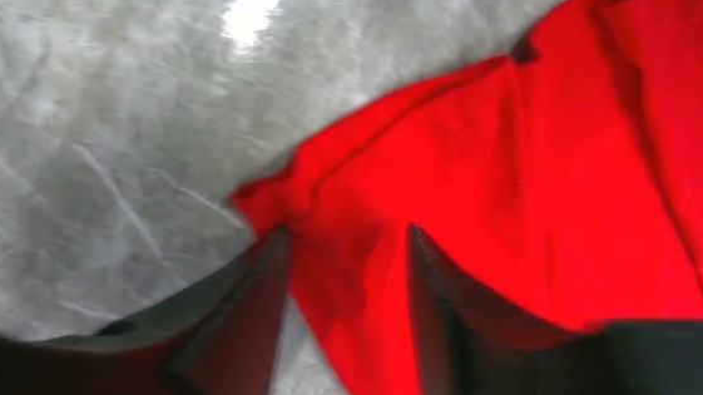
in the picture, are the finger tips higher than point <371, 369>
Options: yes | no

yes

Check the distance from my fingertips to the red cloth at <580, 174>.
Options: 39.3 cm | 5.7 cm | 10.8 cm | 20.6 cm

10.8 cm

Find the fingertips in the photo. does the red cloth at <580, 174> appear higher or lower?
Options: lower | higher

higher

